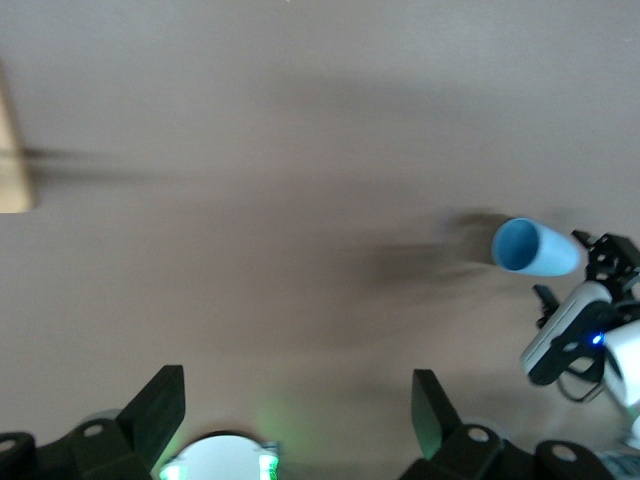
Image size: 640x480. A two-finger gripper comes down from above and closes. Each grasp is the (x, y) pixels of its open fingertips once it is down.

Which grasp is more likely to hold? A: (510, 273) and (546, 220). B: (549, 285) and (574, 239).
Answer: A

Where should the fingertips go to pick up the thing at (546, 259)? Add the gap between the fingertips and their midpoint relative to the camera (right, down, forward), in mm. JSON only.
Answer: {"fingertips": [[528, 275], [557, 223]], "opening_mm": 85, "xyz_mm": [312, 8, 547]}

